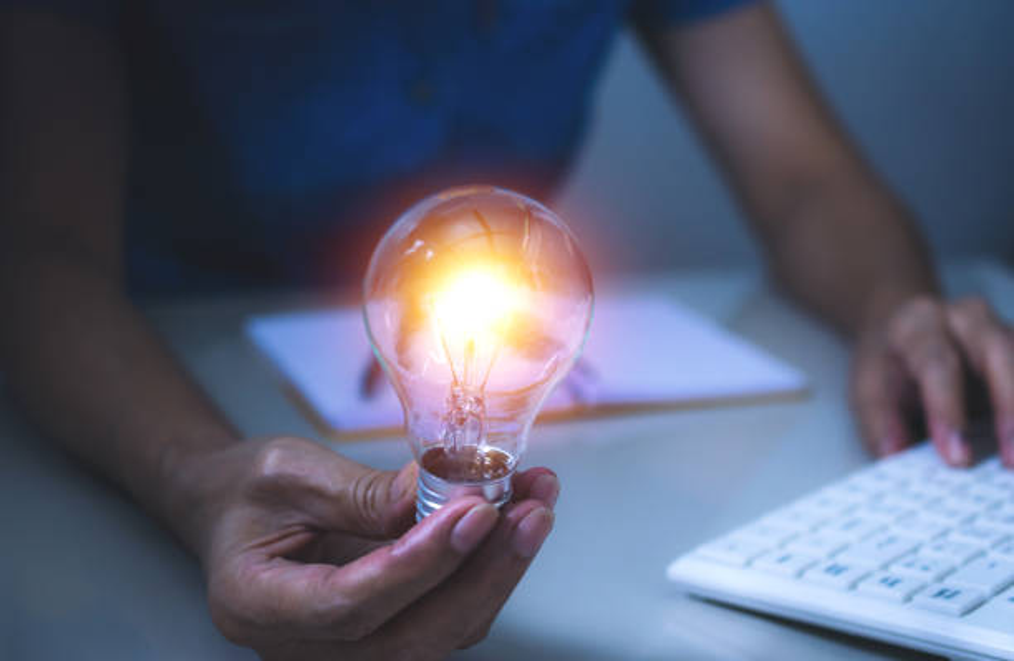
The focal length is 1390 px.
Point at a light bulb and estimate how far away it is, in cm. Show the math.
Location: (476, 332)
Opposite edges: (459, 494), (486, 186)
Size in pixels = sqrt((486 - 459)^2 + (494 - 186)^2) = 309 px
Real size ≈ 8.9 cm
Depth = focal length * real size / size in pixels = 1390 * 8.9 / 309 = 40.0 cm
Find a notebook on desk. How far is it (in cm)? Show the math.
Location: (598, 385)
Opposite edges: (275, 365), (797, 370)
Size in pixels = sqrt((797 - 275)^2 + (370 - 365)^2) = 522 px
Real size ≈ 22.6 cm
Depth = focal length * real size / size in pixels = 1390 * 22.6 / 522 = 60.2 cm
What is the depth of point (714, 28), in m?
0.77
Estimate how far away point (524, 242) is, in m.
0.40
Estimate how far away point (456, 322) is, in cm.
40.7
